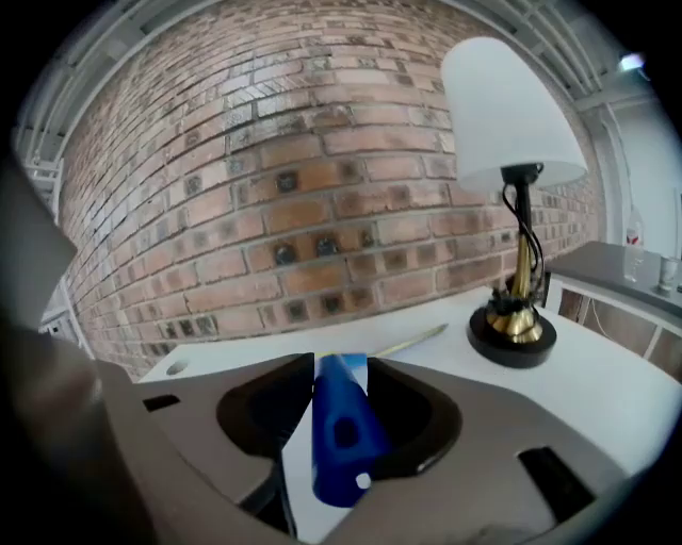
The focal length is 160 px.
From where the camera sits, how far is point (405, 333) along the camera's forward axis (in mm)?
248

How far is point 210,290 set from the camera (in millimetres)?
280

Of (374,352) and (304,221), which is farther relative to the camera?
(304,221)

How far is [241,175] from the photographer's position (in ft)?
0.785

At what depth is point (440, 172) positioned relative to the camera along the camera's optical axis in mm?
267

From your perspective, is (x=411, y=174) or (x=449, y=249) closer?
(x=411, y=174)

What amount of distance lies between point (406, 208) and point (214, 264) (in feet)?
1.278

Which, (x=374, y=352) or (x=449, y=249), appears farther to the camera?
(x=449, y=249)

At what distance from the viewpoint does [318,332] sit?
302 millimetres

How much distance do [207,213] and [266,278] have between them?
0.179m

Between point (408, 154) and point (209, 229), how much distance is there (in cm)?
41.3

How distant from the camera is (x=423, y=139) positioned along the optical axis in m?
0.250

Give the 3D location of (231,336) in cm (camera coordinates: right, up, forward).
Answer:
(-25.1, -14.3, 30.7)

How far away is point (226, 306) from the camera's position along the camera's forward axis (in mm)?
291

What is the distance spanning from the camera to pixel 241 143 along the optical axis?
22.4cm

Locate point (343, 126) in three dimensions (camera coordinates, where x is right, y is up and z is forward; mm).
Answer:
(1, 275, 236)

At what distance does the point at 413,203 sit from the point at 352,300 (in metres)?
0.222

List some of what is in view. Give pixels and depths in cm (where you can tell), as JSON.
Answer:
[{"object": "blade", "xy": [412, 341], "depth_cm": 22.6}, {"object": "blue handle", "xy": [340, 426]}]
